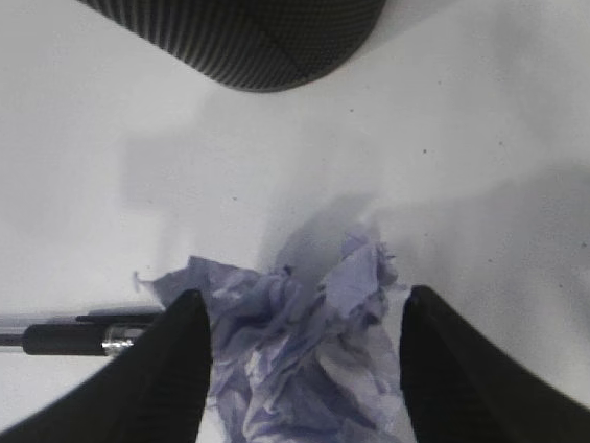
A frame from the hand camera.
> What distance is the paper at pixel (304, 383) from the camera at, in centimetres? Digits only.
14.1
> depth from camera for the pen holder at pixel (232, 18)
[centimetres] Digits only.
10.2
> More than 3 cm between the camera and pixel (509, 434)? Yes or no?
yes
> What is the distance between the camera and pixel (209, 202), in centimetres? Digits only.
17.2
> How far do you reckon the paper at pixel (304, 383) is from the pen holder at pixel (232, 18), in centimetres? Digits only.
9.4
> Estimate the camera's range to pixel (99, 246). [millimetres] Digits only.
183
